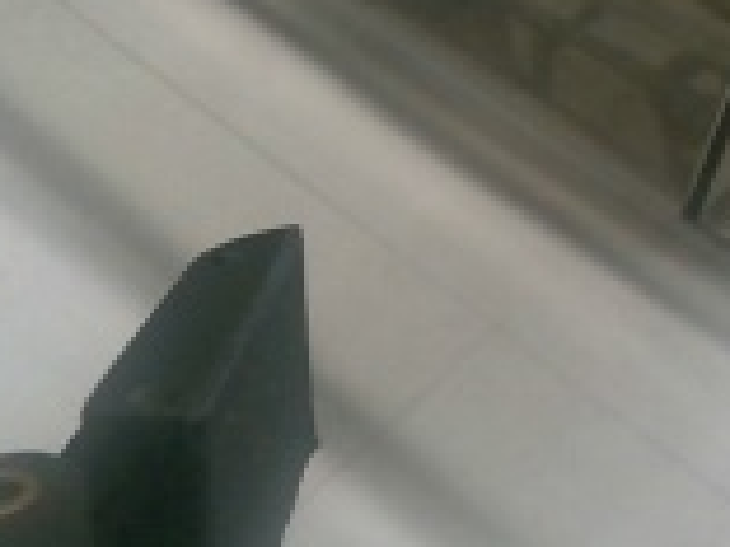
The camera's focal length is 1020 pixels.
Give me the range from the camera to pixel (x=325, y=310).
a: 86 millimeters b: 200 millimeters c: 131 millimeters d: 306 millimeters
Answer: b
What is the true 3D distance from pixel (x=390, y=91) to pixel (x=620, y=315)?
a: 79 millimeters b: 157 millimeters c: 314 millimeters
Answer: a
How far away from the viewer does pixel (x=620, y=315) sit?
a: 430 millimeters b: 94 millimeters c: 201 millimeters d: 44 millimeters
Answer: c
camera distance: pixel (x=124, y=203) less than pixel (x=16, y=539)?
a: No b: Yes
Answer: a
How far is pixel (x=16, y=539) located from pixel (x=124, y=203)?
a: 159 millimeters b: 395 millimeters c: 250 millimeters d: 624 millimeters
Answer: a
